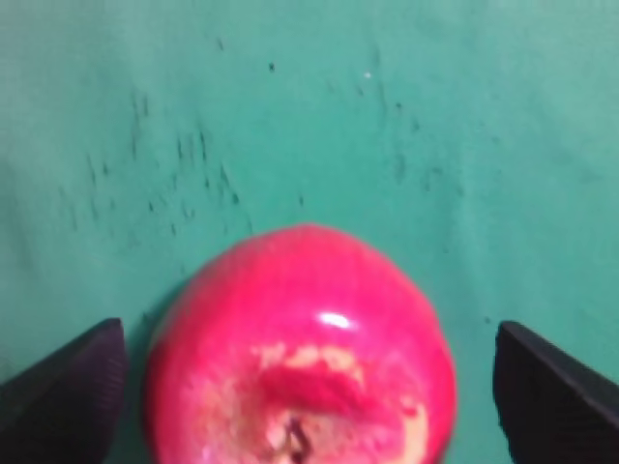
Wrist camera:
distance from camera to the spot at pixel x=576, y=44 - 142 mm
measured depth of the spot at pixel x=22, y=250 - 145 mm
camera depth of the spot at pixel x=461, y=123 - 144 mm
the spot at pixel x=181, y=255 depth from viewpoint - 147 mm
